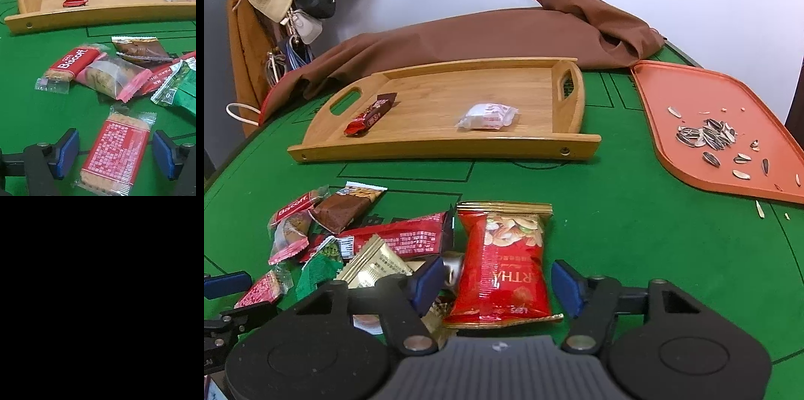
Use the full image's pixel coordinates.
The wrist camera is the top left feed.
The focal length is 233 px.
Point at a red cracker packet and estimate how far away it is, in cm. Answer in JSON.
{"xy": [117, 153], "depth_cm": 15.6}
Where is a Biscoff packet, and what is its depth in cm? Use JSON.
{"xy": [69, 64], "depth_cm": 22.2}
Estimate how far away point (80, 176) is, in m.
0.144
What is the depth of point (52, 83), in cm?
20.8
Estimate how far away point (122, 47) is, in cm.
24.0
